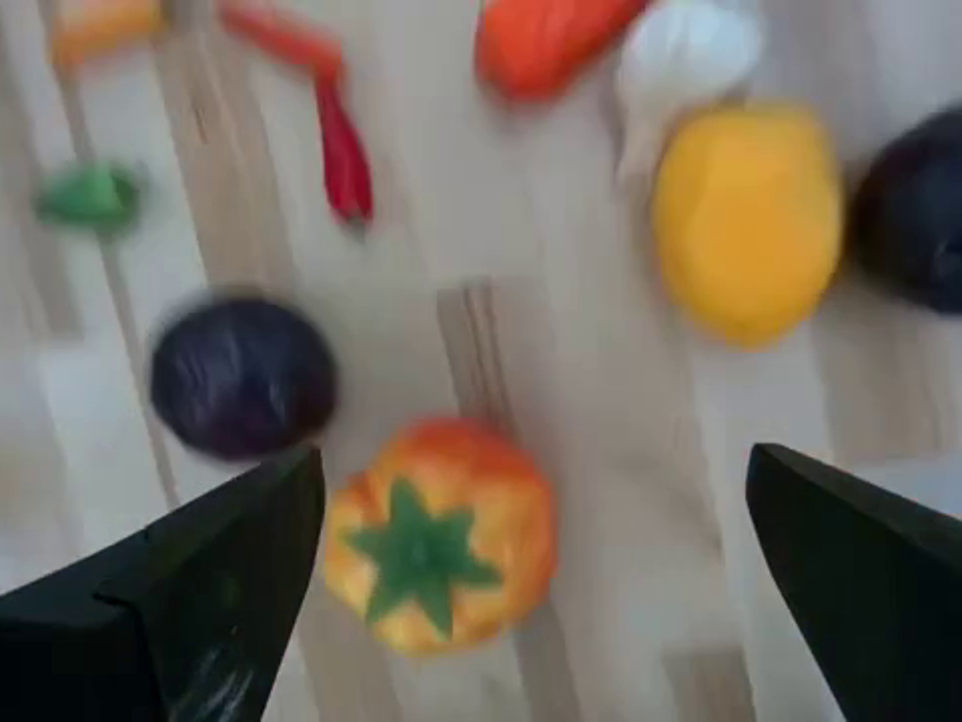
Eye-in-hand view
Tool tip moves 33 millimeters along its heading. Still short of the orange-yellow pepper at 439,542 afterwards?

yes

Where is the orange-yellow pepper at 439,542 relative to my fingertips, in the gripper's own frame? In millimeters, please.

It's 21 millimeters left, 62 millimeters down and 67 millimeters forward.

